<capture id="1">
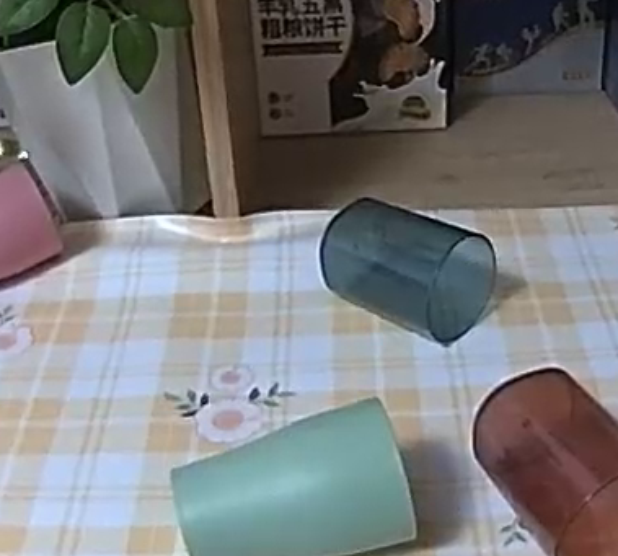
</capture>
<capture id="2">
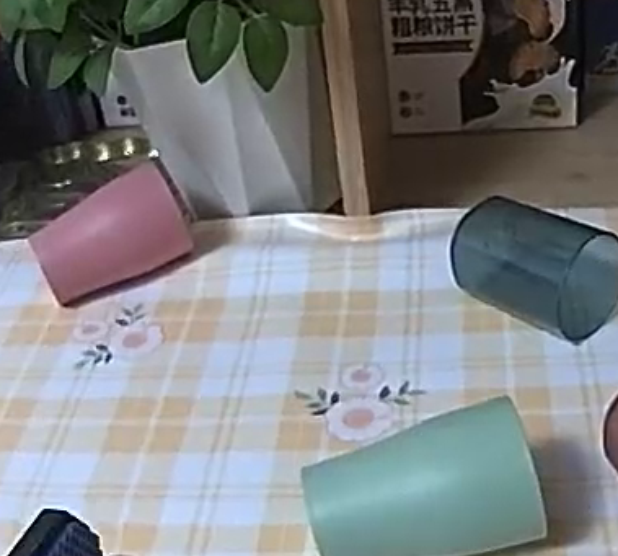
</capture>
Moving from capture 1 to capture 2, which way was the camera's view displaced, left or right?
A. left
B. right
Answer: A
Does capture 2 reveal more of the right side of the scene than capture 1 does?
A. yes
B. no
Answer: B
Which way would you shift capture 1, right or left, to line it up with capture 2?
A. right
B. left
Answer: A
